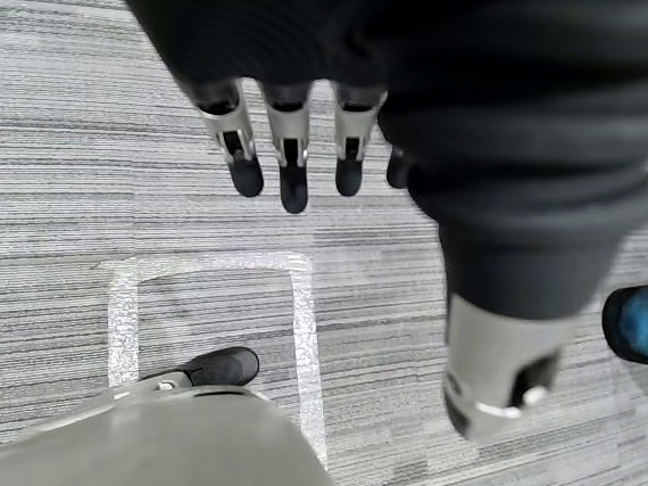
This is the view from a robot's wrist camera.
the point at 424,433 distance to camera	59.8 cm.
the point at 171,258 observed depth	54.7 cm.
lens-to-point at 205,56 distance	7.4 cm.
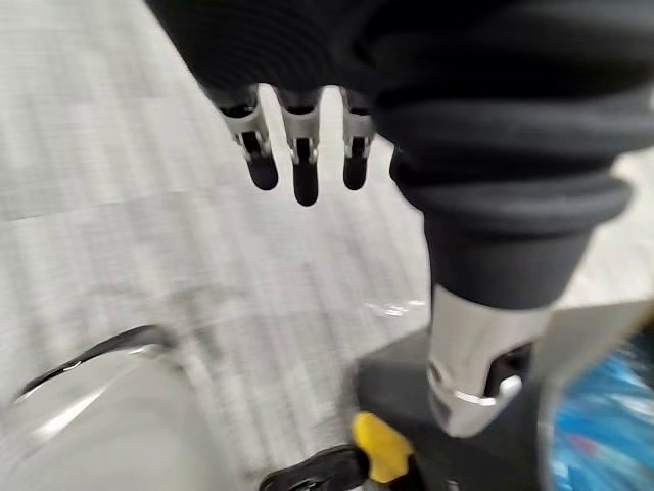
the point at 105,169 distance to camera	51.9 cm.
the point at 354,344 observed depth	59.6 cm.
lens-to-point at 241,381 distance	51.3 cm.
